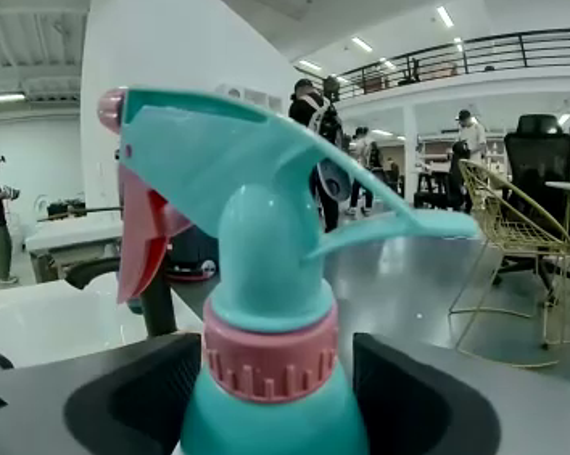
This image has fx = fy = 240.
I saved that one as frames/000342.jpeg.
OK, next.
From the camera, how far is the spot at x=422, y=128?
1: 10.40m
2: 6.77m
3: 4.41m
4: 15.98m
3

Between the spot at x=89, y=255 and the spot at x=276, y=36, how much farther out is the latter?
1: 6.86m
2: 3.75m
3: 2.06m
2

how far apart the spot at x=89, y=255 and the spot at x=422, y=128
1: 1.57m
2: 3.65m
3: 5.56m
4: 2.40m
3

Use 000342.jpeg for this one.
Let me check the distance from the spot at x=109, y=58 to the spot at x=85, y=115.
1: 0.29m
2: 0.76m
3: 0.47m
3

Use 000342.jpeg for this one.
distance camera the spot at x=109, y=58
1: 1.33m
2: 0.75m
1

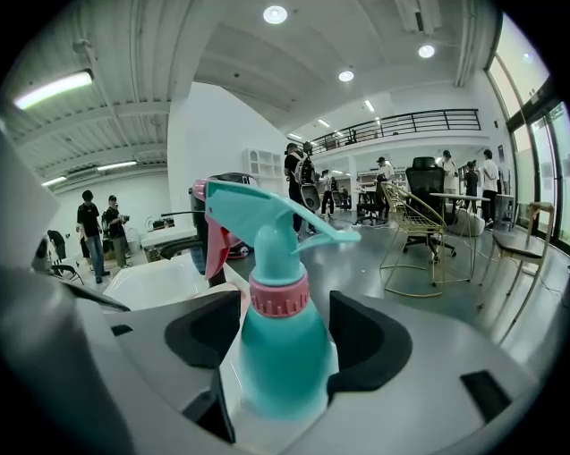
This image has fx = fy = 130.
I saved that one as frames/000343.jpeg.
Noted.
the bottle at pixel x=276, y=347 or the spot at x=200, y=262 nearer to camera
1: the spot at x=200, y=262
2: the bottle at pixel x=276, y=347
2

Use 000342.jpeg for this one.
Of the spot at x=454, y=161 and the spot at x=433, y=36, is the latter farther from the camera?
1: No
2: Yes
2

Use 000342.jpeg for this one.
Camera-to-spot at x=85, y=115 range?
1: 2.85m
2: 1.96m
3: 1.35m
3

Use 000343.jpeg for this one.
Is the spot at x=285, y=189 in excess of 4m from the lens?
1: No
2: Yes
1

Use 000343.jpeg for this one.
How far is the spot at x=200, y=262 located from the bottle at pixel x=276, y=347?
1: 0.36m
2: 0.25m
1

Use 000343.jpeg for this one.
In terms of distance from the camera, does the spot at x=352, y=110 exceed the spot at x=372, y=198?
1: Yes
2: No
1

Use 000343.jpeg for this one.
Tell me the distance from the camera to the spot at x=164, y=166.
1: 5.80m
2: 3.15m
2

